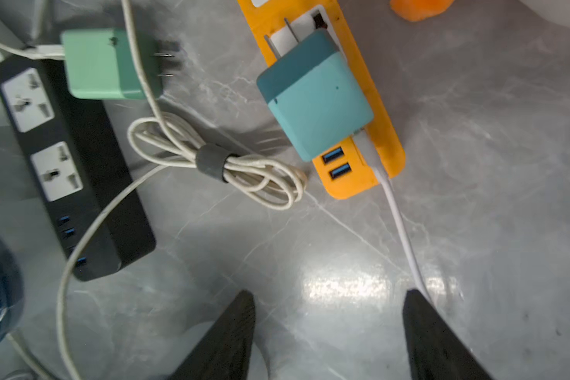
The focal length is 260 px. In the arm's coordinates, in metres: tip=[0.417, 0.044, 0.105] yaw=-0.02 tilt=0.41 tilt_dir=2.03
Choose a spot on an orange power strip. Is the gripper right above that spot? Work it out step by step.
Orange power strip: at (351, 186)
Spot straight below the gripper: (347, 219)
Gap right in the picture ≈ 0.005 m
Gap up in the picture ≈ 0.028 m
Picture right, in the arm's axes = (cos(yaw), sin(yaw)) = (cos(-0.02), sin(-0.02)) = (1.000, -0.020)
Picture up, in the arm's axes = (-sin(yaw), cos(yaw)) = (0.020, 1.000)
Move = gap right · picture right + gap up · picture up = 0.005 · (1.000, -0.020) + 0.028 · (0.020, 1.000) = (0.006, 0.028) m
Goal = tip + move = (0.417, 0.044) + (0.006, 0.028) = (0.423, 0.072) m
Distance to move = √(0.006² + 0.028²) = 0.029 m
Lined up (within 0.02 m)? 0.029 ≥ 0.02, so no
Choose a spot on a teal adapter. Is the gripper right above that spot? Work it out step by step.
Teal adapter: at (316, 98)
Spot straight below the gripper: (347, 219)
Gap right in the picture ≈ -0.008 m
Gap up in the picture ≈ 0.072 m
Picture right, in the arm's axes = (cos(yaw), sin(yaw)) = (cos(-0.02), sin(-0.02)) = (1.000, -0.020)
Picture up, in the arm's axes = (-sin(yaw), cos(yaw)) = (0.020, 1.000)
Move = gap right · picture right + gap up · picture up = -0.008 · (1.000, -0.020) + 0.072 · (0.020, 1.000) = (-0.007, 0.072) m
Goal = tip + move = (0.417, 0.044) + (-0.007, 0.072) = (0.410, 0.116) m
Distance to move = √((-0.007)² + 0.072²) = 0.072 m
Lined up (within 0.02 m)? 0.072 ≥ 0.02, so no
